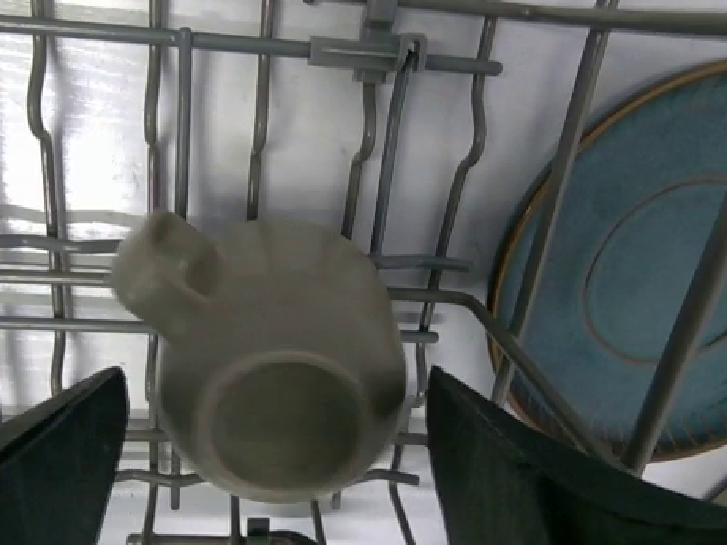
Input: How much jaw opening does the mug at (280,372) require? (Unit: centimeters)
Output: 6.0 centimeters.
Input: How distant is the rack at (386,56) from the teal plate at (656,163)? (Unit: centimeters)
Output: 9.1 centimeters.
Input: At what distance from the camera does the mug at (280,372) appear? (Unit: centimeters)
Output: 13.3 centimeters.
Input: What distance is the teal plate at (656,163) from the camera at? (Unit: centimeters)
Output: 18.7 centimeters.
